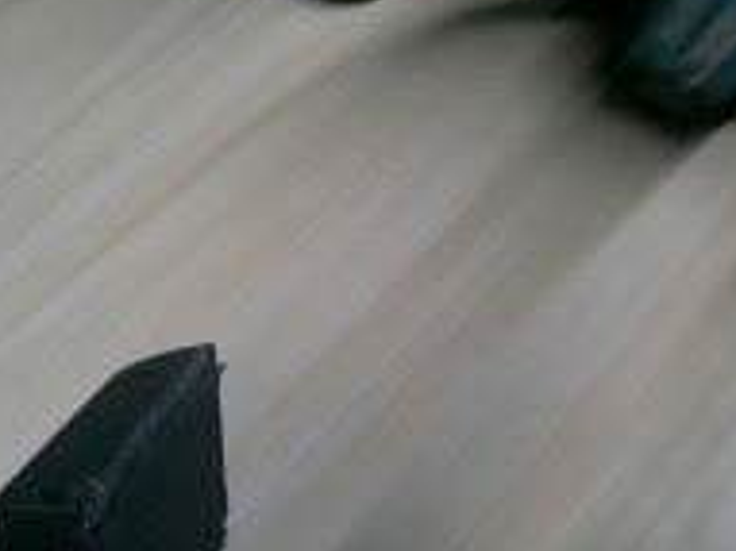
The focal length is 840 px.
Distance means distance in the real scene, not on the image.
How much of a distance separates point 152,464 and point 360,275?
87 millimetres

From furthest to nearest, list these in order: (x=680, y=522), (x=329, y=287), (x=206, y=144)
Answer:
1. (x=206, y=144)
2. (x=329, y=287)
3. (x=680, y=522)

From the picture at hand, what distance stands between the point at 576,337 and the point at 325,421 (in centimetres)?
4.8

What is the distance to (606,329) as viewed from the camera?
0.151 meters

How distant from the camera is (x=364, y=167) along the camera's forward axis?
6.93 inches

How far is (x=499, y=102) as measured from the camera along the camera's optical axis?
18.6 cm

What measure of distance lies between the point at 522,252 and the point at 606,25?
7.1cm

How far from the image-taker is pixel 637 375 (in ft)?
0.478

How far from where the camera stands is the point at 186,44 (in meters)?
0.200

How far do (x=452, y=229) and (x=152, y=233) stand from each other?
59mm

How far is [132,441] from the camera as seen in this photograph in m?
0.076

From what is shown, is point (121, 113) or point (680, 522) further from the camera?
point (121, 113)

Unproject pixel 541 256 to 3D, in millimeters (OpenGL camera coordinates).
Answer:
(34, 4, -161)

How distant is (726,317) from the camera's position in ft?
0.496

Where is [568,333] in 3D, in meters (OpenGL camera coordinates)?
(0.037, -0.011, -0.151)

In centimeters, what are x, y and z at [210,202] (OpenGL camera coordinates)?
(-3.1, 1.4, -17.3)

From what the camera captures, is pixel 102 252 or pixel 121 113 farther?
pixel 121 113

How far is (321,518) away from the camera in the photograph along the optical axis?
134 mm

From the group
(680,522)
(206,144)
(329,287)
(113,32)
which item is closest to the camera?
(680,522)

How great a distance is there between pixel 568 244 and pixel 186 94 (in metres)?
0.090

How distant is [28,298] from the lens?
0.161 m

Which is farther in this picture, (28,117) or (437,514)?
(28,117)
